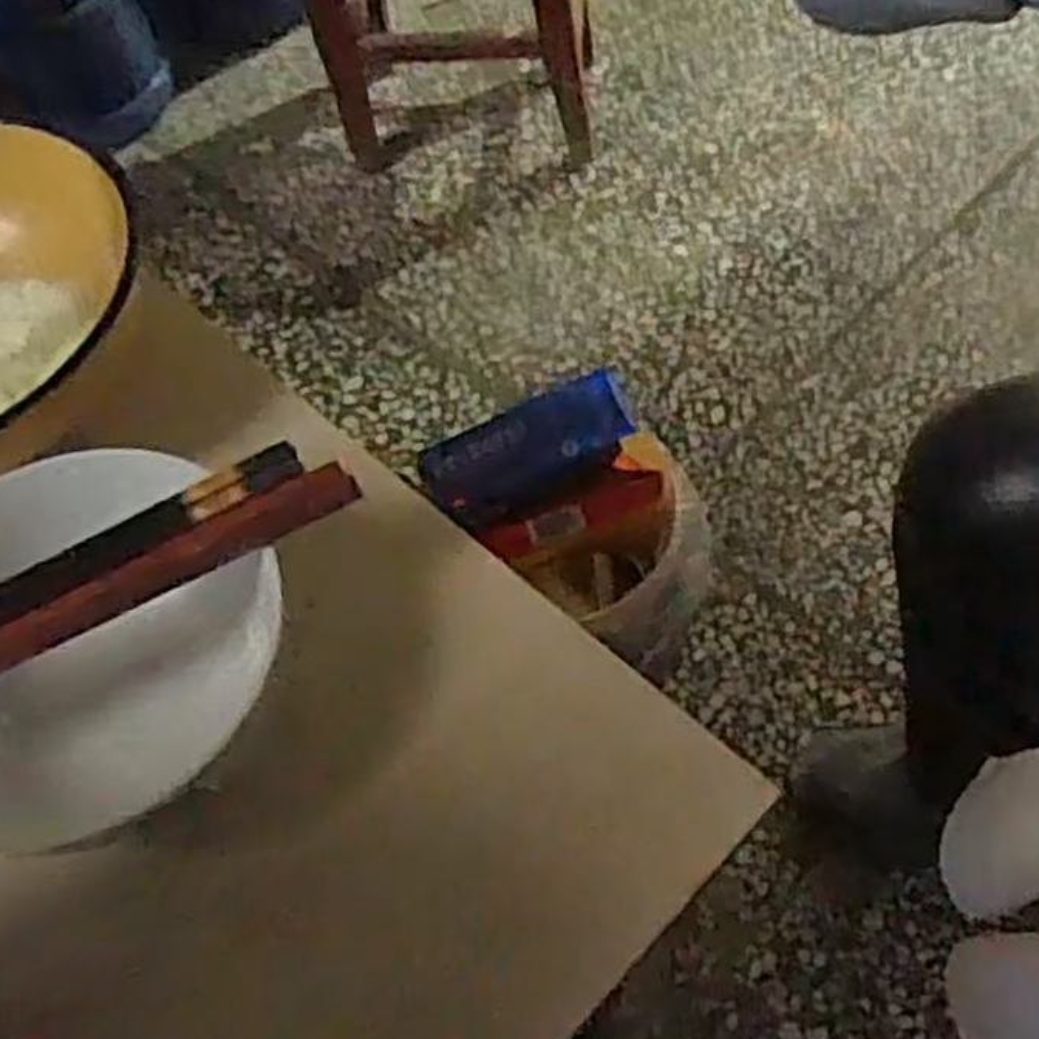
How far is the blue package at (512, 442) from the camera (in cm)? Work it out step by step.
Edge pixels: (433, 504), (628, 406)
True size ≈ 14.7 cm
Apparent size = √((628 - 433)² + (504 - 406)²) = 218 px
Focal length ≈ 1110 px
Depth = focal length · true size / apparent size = 1110 · 14.7 / 218 = 74.8 cm
